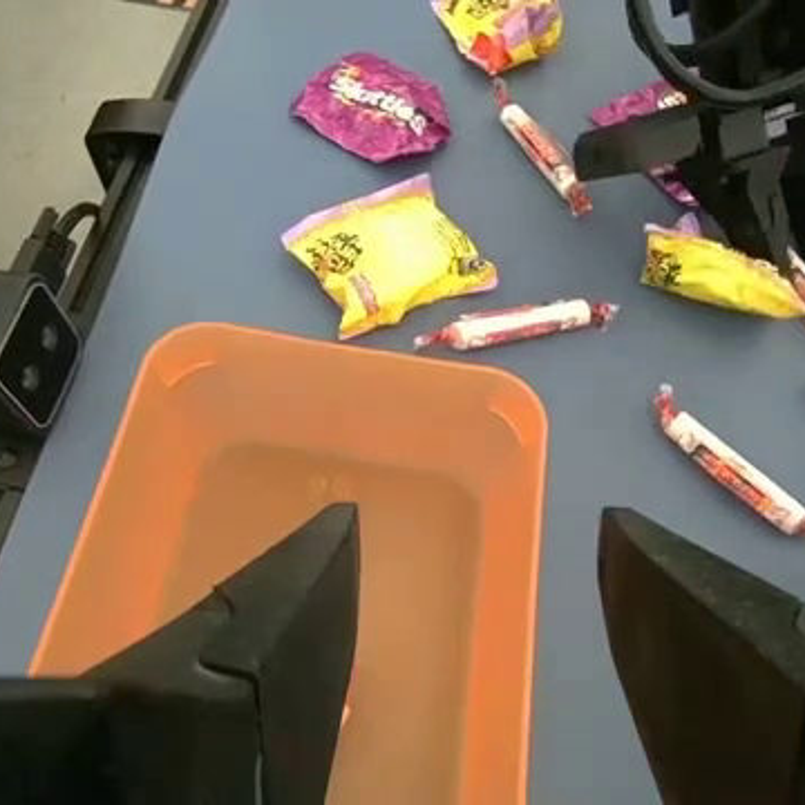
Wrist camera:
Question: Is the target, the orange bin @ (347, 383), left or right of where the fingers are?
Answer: left

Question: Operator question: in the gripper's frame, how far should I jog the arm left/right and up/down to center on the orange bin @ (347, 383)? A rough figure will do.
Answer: left by 4 cm, down by 2 cm

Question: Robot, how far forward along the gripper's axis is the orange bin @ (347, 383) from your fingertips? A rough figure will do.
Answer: 13 cm

